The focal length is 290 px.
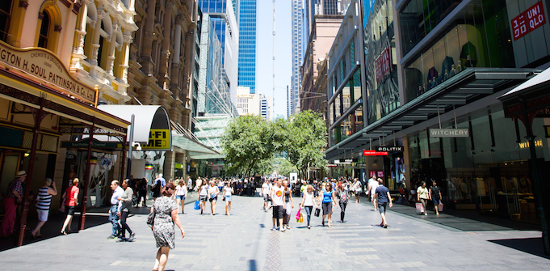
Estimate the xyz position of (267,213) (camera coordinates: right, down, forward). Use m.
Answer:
(-0.40, 4.27, 15.86)

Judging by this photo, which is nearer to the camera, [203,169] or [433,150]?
[433,150]

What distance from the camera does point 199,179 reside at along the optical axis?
21750 mm

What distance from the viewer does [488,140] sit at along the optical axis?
45.1ft

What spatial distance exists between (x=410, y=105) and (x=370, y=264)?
10.00m

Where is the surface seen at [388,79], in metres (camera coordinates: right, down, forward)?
(8.89, -4.38, 22.89)

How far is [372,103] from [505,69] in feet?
56.6

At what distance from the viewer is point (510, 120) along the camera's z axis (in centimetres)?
1240

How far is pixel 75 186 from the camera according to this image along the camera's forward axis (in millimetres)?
9203

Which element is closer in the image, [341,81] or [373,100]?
[373,100]

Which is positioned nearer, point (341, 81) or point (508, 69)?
point (508, 69)

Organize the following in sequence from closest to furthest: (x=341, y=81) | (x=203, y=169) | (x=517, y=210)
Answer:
(x=517, y=210) < (x=341, y=81) < (x=203, y=169)

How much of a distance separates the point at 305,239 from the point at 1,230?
8.78 meters

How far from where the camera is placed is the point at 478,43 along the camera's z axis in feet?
43.4

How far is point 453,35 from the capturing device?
14859 millimetres

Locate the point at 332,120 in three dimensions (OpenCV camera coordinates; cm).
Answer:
(939, -251, 4766)

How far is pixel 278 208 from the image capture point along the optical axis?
428 inches

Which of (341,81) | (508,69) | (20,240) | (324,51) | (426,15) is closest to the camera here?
(20,240)

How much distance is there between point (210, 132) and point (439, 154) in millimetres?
36022

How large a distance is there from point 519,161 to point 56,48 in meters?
20.5

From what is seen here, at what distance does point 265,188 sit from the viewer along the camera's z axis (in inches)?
710

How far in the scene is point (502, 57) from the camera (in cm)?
1196

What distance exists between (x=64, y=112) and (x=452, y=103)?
15.2m
